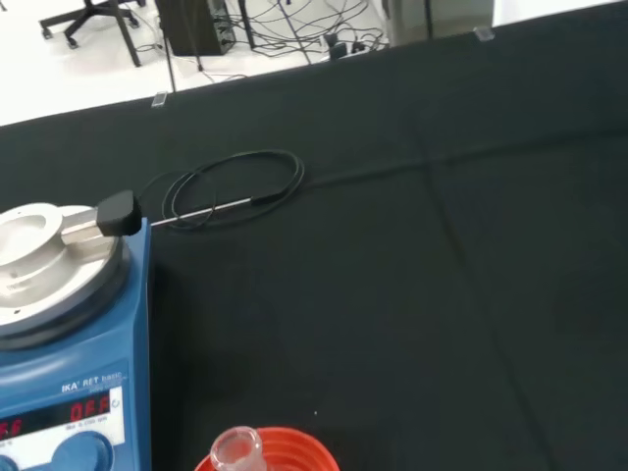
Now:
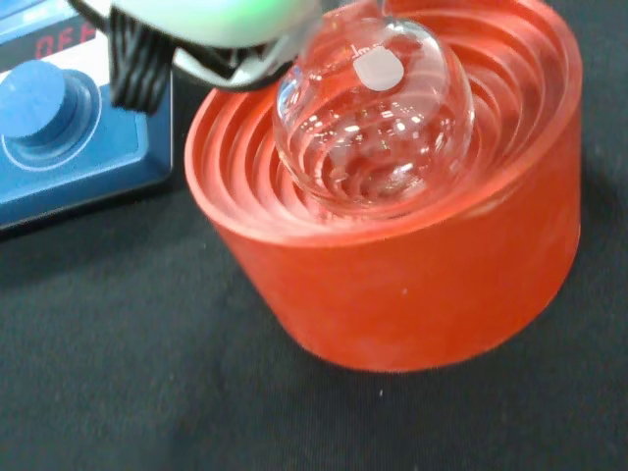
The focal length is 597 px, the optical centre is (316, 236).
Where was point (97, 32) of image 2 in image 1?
[111, 408]
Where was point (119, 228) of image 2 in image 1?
out of view
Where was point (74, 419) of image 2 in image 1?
out of view
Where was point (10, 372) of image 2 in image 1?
out of view
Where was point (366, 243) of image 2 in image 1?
out of view
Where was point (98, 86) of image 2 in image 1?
[113, 446]
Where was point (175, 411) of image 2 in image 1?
out of view
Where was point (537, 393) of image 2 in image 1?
out of view
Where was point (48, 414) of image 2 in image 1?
out of view
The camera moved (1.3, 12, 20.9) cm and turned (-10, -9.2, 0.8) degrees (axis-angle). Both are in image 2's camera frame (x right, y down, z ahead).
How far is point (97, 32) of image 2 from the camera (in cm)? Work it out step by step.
Same point in image 1: (111, 408)
Lens distortion: small
Corrected for the turn = (111, 408) rotated by (10, 9.2, -0.8) degrees = (220, 297)
Parallax in y = 297 - 32 = 265 px
Pixels from centre = 297 - 236 = 61 px
Depth = (focal length * move down - pixels from centre * move ahead) / parallax = (597 * 12 - 61 * 20.9) / 265 = (7164 - 1274.9) / 265 = 5889.1 / 265 = 22.2 cm
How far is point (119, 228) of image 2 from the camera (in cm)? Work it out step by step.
Same point in image 1: out of view, so can't triangulate
Depth by eye ≈ 22.0 cm
